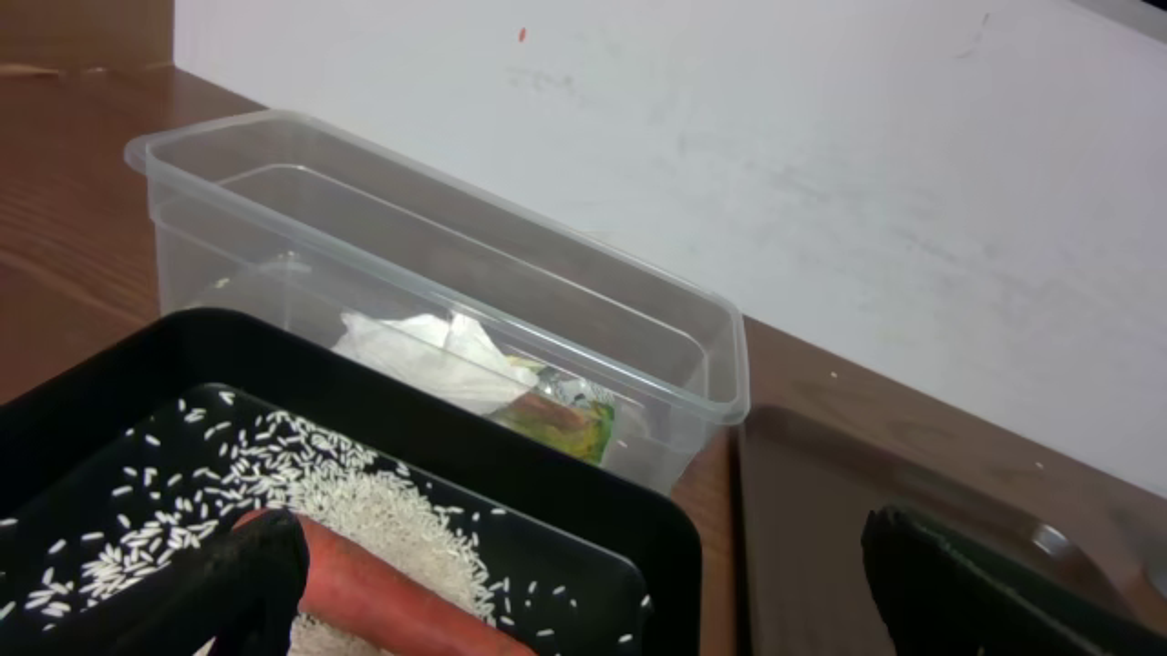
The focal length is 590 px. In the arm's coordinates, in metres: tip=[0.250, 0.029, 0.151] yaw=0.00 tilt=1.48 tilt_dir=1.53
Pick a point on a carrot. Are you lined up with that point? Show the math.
Carrot: at (411, 602)
Spot straight below the gripper: below the picture
Gap right in the picture ~ -0.014 m
Gap up in the picture ~ 0.068 m
Picture right, in the arm's axes = (cos(yaw), sin(yaw)) = (cos(0.00), sin(0.00)) = (1.000, 0.000)
Picture up, in the arm's axes = (-sin(yaw), cos(yaw)) = (0.000, 1.000)
Move = gap right * picture right + gap up * picture up = -0.014 * (1.000, 0.000) + 0.068 * (0.000, 1.000) = (-0.014, 0.068) m
Target = tip + move = (0.250, 0.029) + (-0.014, 0.068) = (0.236, 0.097) m
Length of the move = sqrt((-0.014)**2 + 0.068**2) = 0.069 m
Lined up (within 0.02 m)? 0.069 >= 0.02, so no
